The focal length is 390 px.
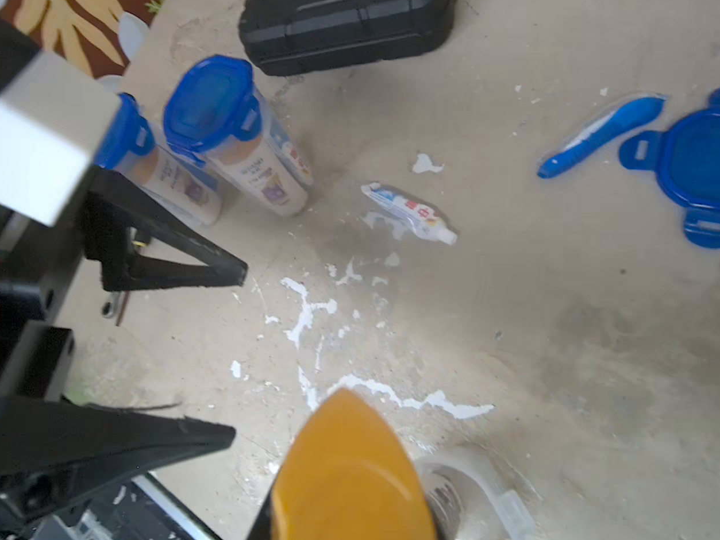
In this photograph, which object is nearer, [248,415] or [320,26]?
[248,415]

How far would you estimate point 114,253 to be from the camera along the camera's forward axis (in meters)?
0.19

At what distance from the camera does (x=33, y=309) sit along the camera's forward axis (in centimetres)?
13.5

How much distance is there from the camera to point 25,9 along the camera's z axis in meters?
0.54

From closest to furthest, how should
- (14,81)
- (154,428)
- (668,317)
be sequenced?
(14,81) → (154,428) → (668,317)

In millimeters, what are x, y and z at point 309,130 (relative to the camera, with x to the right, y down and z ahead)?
(-61, -155, 456)

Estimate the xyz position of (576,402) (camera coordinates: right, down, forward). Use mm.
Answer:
(158, 90, 296)

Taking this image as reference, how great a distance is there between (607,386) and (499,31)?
0.33 metres

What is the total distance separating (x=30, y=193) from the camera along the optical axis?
3.68 inches

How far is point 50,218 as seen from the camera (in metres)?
0.10

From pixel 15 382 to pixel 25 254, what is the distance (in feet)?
0.15

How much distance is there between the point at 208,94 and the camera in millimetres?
309

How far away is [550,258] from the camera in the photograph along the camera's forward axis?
12.98 inches

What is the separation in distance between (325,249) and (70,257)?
0.860 feet

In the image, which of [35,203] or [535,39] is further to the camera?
[535,39]

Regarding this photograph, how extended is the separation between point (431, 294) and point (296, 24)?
31.1 cm

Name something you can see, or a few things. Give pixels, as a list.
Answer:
- orange cap (352, 508)

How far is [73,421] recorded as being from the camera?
11.9cm
